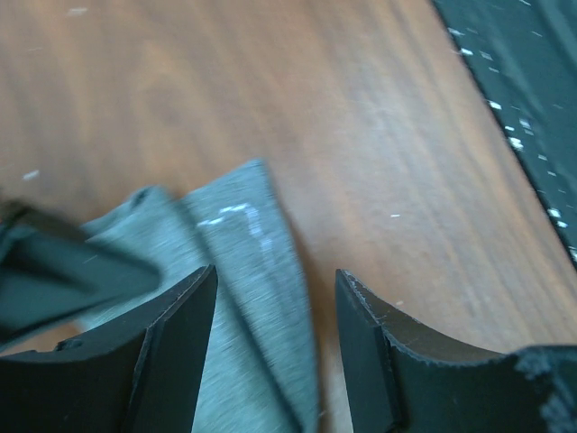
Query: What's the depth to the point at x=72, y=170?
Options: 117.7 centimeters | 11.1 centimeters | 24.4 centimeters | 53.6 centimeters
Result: 24.4 centimeters
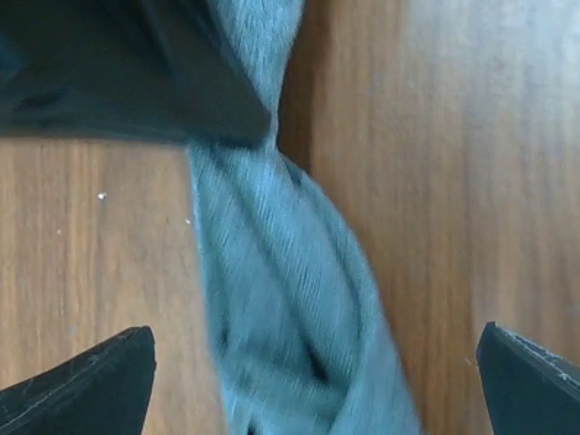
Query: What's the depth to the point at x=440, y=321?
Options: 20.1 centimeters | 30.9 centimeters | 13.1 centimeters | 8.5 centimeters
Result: 20.1 centimeters
